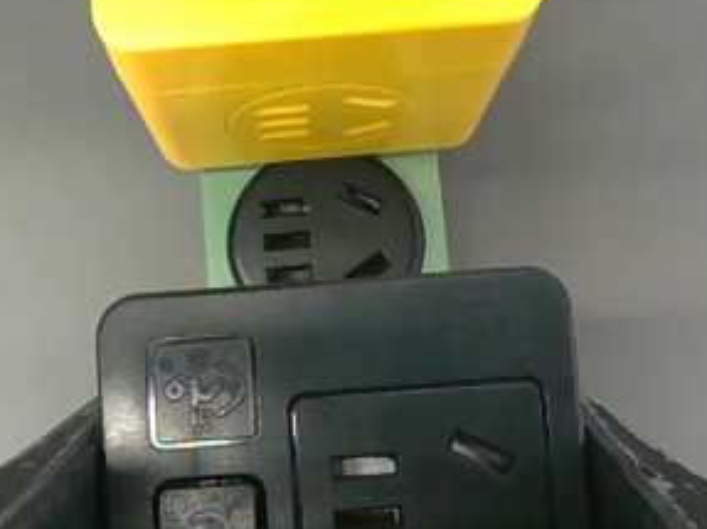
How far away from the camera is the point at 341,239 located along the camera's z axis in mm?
175

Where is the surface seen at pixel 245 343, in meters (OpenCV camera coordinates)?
(-0.013, 0.009, 0.116)

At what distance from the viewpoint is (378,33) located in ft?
0.410

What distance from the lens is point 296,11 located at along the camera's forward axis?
0.124 m

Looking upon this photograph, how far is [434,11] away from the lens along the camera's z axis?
0.125 metres

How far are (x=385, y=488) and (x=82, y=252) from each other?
11.6 cm

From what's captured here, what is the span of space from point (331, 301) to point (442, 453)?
0.88 inches

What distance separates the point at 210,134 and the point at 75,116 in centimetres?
7.3

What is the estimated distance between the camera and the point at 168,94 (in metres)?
0.136

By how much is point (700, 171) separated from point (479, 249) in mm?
54

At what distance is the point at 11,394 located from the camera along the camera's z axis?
20.2 cm

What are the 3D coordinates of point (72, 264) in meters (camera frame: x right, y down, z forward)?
(-0.060, 0.000, 0.207)

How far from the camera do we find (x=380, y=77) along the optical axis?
5.41 inches

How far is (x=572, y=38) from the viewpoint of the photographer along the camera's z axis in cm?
21.9

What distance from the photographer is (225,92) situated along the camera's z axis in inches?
5.38

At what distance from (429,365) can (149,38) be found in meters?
0.054

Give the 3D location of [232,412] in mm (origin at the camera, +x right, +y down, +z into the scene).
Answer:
(-14, 18, 115)

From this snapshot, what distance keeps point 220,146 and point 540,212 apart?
0.084 m
